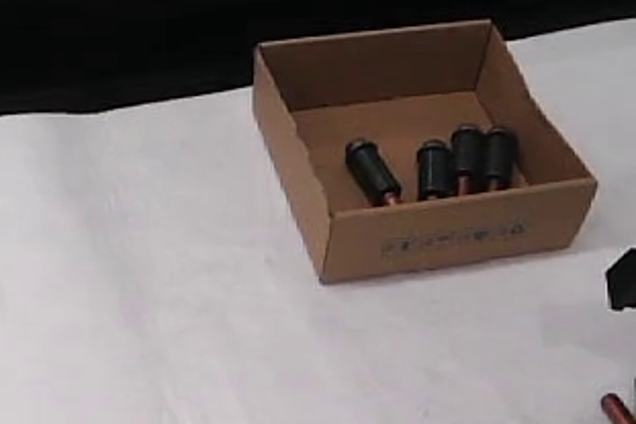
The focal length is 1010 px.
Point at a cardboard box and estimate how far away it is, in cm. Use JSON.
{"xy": [399, 89], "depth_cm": 64.8}
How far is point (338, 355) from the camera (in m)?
0.532
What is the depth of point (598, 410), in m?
0.519
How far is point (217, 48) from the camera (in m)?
0.691
